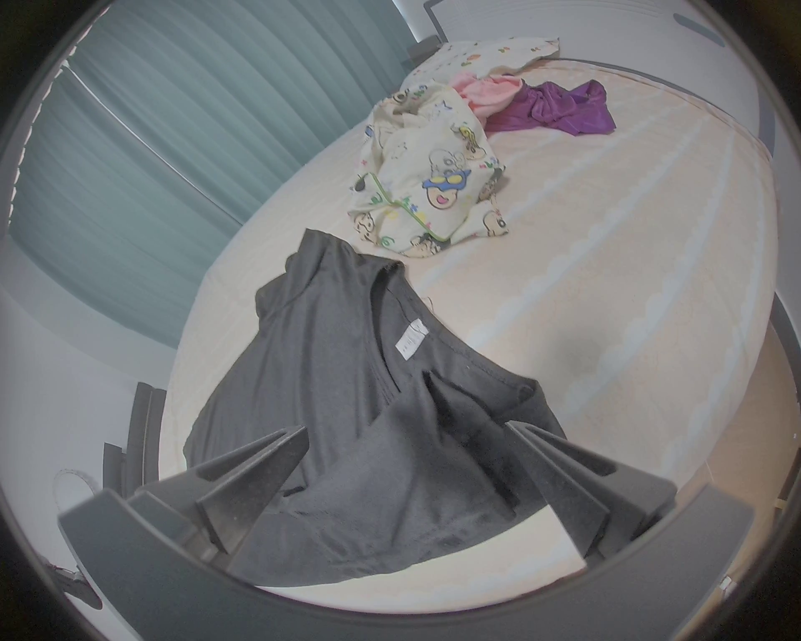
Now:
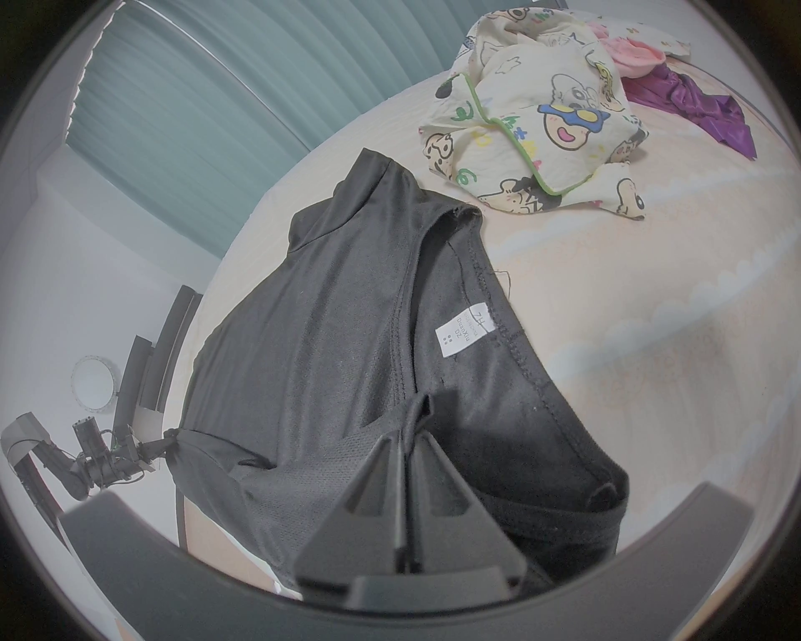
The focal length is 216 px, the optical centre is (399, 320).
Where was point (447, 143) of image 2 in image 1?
[369, 221]
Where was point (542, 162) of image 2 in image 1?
[431, 222]
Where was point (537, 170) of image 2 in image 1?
[429, 228]
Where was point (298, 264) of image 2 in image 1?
[272, 332]
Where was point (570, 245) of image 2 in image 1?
[462, 267]
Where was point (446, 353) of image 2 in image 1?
[406, 357]
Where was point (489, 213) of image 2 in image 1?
[408, 261]
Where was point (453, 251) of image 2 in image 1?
[391, 293]
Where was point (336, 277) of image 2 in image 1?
[312, 333]
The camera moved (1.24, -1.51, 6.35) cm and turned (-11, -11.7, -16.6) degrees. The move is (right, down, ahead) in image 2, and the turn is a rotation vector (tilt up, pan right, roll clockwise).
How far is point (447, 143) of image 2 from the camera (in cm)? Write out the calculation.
Same point in image 1: (369, 221)
Lens distortion: too large to triangulate
Depth ≈ 12.5 cm
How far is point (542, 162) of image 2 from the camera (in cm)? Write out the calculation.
Same point in image 1: (431, 222)
Lens distortion: too large to triangulate
Depth ≈ 9.4 cm
